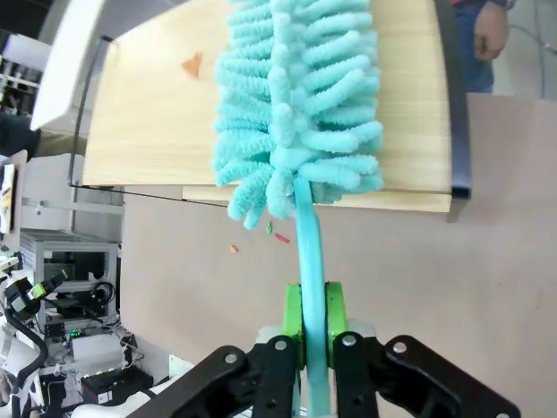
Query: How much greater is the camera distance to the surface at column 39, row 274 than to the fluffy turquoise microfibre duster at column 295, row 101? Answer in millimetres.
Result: Something like 1352 mm.
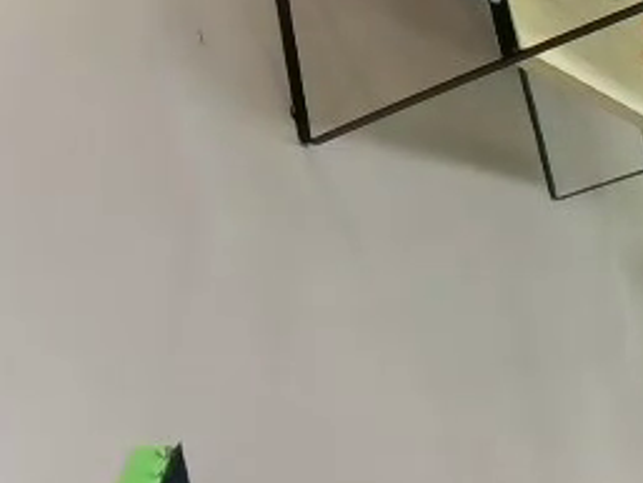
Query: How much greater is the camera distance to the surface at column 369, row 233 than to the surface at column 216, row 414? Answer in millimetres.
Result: Something like 161 mm.
